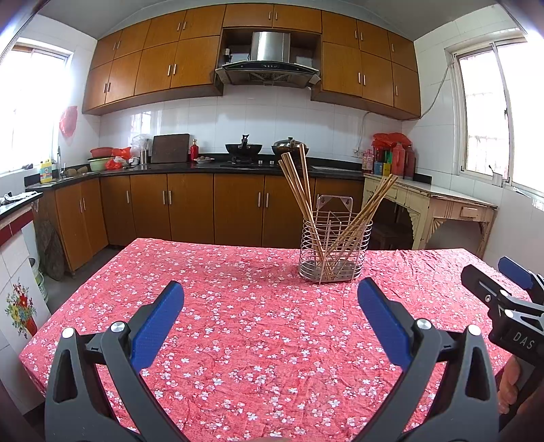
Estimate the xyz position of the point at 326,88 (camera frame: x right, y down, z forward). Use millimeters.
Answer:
(462, -1105, 1461)

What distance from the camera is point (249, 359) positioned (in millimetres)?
226

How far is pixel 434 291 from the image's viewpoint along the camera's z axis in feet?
1.18

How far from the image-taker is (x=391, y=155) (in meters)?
1.75

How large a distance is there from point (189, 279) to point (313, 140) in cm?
190.3

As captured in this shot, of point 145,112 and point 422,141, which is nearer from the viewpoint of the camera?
point 422,141

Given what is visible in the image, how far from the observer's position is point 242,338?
26.2 cm

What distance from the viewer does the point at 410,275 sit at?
43.3 cm

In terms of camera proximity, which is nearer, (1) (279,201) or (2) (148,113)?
(1) (279,201)

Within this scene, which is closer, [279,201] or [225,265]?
[225,265]

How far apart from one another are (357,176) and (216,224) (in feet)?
3.76

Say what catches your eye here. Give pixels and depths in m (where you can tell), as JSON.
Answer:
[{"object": "wire utensil holder", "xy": [335, 253]}, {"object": "red flowered tablecloth", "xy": [238, 323], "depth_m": 0.291}]

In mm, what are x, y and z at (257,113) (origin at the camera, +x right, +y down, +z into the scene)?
(-139, -1038, 1842)

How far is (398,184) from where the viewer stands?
1017 millimetres

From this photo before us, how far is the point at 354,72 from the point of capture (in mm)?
1408

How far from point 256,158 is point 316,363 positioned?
5.628ft

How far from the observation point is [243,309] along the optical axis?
1.060 feet

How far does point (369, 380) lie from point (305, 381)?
8.5 centimetres
